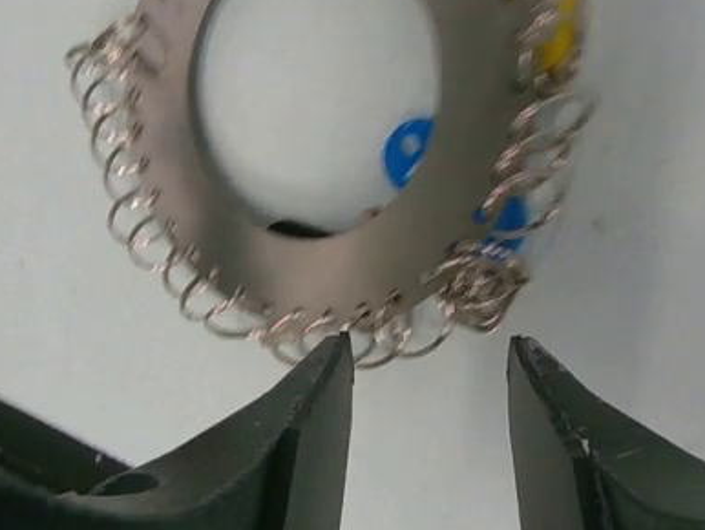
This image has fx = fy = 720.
is the point at (691, 68) more distant from the lens than the point at (335, 196)
=> No
is the point at (342, 59) more distant from the lens than the point at (654, 359)
=> Yes
is the point at (260, 373) more distant from the lens than the point at (545, 172)
=> Yes
distance from camera to the point at (305, 19) in cm?
=> 21.6 cm
How far are the point at (305, 19) and the point at (545, 172) from each other in cm?
=> 8.6 cm
